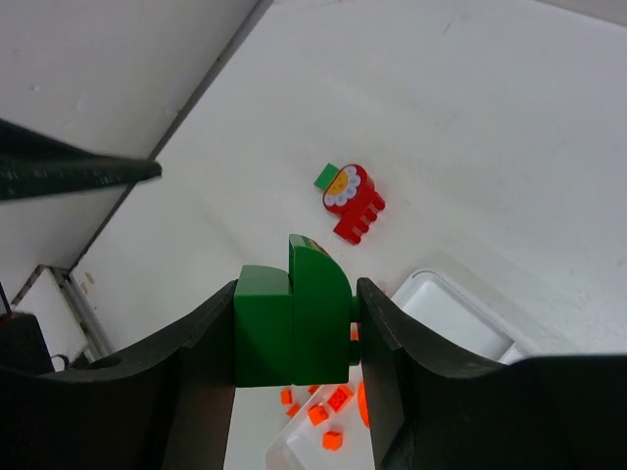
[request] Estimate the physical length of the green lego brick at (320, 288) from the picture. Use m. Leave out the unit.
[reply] 0.045
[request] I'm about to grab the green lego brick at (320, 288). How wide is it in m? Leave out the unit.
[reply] 0.018
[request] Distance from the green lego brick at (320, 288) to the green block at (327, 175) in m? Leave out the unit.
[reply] 0.345
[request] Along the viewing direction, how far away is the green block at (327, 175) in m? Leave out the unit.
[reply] 0.457
